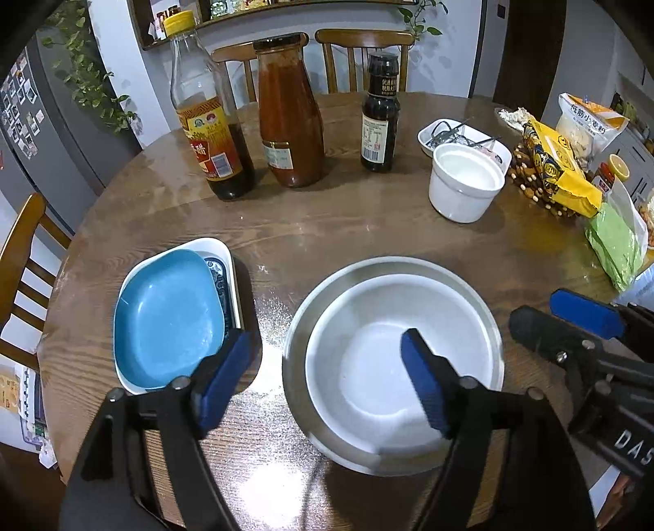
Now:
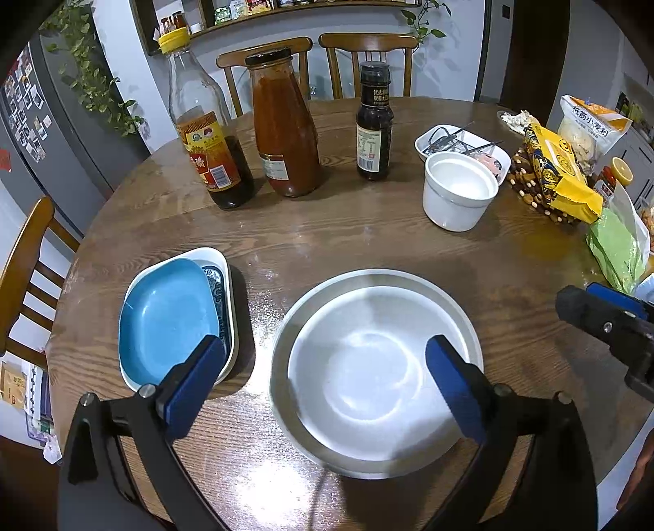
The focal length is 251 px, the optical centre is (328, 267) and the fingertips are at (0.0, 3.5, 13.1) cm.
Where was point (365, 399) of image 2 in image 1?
[382, 393]
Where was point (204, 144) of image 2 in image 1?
[207, 130]
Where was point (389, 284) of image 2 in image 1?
[407, 271]
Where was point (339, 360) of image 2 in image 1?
[355, 353]
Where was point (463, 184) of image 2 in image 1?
[470, 175]
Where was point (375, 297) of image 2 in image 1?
[393, 285]
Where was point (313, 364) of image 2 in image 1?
[330, 356]
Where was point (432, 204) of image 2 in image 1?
[439, 195]
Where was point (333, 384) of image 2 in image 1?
[349, 378]
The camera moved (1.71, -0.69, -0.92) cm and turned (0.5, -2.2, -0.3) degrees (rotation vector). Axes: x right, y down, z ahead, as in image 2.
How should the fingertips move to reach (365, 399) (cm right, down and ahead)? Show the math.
Match in image 1: (382, 393)
Lens distortion: large, but it has little effect on this depth
Corrected for the turn = (382, 393) rotated by (-0.5, 2.2, 0.3) degrees = (392, 397)
Parallax in x = 392 - 365 = 27 px
Pixels from centre = 392 - 328 = 64 px
Depth = (focal length * move right - pixels from centre * move ahead) / parallax = (251 * 1.71 - 64 * (-0.92)) / 27 = (429.21 - (-58.88)) / 27 = 488.09 / 27 = 18.1 cm
Right of the camera ≈ 3.0 cm
Down from the camera ≈ 10.7 cm
Offset = (right, down, depth) - fingertips = (3.0, 10.7, 18.1) - (0.0, 3.5, 13.1) = (3.0, 7.2, 5.0) cm
Between the fingers? no
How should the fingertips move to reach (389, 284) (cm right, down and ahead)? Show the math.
Match in image 1: (407, 271)
Lens distortion: small
Corrected for the turn = (407, 271) rotated by (-0.5, 2.2, 0.3) degrees = (418, 274)
Parallax in x = 418 - 389 = 29 px
Pixels from centre = 418 - 328 = 90 px
Depth = (focal length * move right - pixels from centre * move ahead) / parallax = (251 * 1.71 - 90 * (-0.92)) / 29 = (429.21 - (-82.8)) / 29 = 512.01 / 29 = 17.7 cm
Right of the camera = (x - centre x) * depth / focal length = (389 - 328) * 17.7 / 251 = 4.3 cm
Down from the camera = (y - centre y) * depth / focal length = (284 - 267) * 17.7 / 251 = 1.2 cm
Offset = (right, down, depth) - fingertips = (4.3, 1.2, 17.7) - (0.0, 3.5, 13.1) = (4.3, -2.3, 4.6) cm
Between the fingers? no
